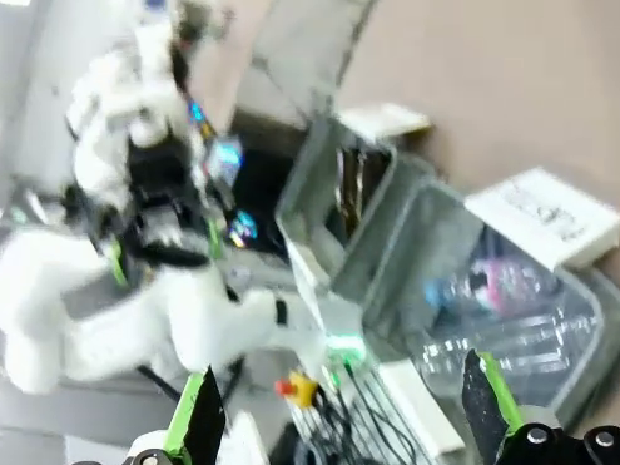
Input: Guess how far point x=13, y=137 is from the lens. [millimeters] Roughly is fine. Just the number.
Output: 3972
Input: Could you work out the distance between point x=353, y=79 and point x=149, y=402? [millimeters] Roughly is fine. Just the number.
Output: 3254
Input: Farther one, point x=353, y=79 or point x=611, y=392?
Output: point x=353, y=79
Input: At what distance from the camera does point x=358, y=448 appear? [millimeters] Roughly is fine. Just the number.
Output: 859
Input: Length of the straight line joining point x=45, y=123 and point x=535, y=454? [millimeters] Roughly is fine. Just the number.
Output: 5422
